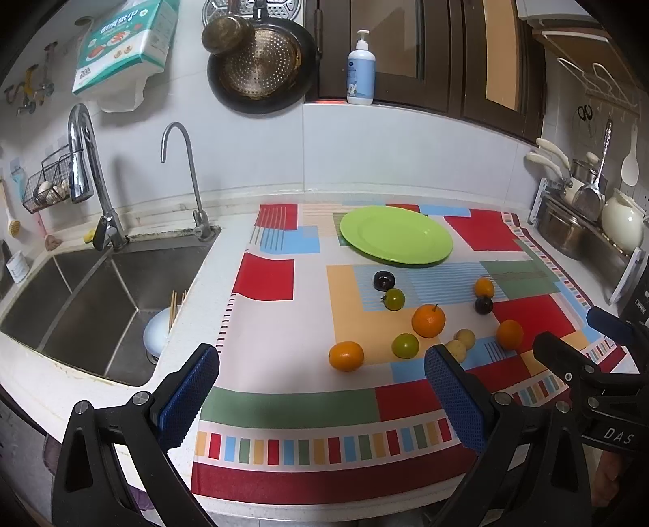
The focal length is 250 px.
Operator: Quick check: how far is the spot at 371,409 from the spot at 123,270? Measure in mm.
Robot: ~637 mm
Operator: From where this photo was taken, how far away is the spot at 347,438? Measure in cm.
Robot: ~18.7 cm
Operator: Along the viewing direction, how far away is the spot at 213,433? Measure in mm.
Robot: ~182 mm
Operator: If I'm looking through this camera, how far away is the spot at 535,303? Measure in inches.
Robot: ~12.3 in
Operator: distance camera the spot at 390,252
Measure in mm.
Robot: ~409 mm
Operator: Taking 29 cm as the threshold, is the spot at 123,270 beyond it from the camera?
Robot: yes
